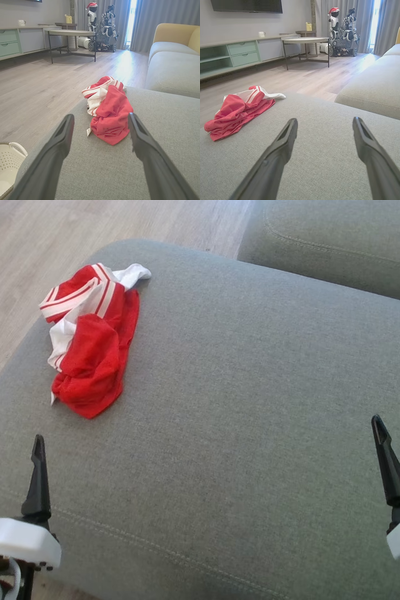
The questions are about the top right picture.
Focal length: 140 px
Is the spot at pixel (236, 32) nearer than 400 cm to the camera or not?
Yes
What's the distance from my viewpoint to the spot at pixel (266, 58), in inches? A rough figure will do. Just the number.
98
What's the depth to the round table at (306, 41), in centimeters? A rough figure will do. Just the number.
212
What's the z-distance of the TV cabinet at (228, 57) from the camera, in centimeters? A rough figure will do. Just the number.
206
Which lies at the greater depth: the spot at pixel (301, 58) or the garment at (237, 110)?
spot at pixel (301, 58)
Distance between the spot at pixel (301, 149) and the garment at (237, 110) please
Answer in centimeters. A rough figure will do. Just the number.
22
